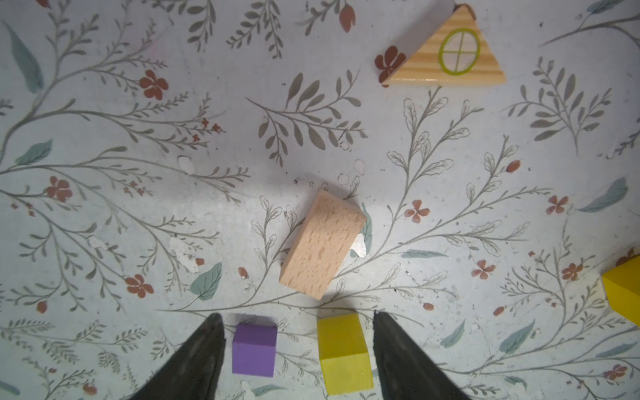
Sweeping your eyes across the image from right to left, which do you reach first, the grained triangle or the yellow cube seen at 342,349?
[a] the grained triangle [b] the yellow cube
[a] the grained triangle
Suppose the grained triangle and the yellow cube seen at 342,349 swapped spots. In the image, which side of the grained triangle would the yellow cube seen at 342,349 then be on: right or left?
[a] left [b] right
[b] right
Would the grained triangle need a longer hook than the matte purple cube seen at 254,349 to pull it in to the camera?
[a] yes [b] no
[b] no
